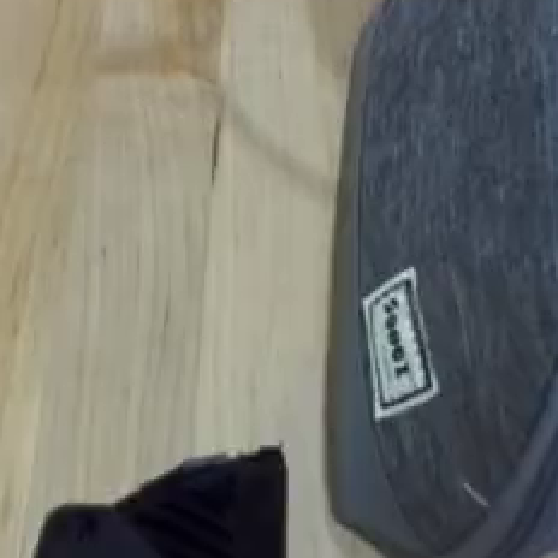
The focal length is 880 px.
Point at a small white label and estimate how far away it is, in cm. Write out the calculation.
Pixel: (390, 309)
Edge pixels: (393, 277), (406, 408)
Span in the image = sqrt((406 - 393)**2 + (408 - 277)**2) = 132 px
Actual span ~ 3.7 cm
Depth = focal length * actual span / span in the image = 880 * 3.7 / 132 = 24.7 cm
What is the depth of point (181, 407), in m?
0.266
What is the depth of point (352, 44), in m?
0.340
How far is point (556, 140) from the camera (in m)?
0.198
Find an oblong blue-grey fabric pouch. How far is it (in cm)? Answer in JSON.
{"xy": [482, 292], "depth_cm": 21.2}
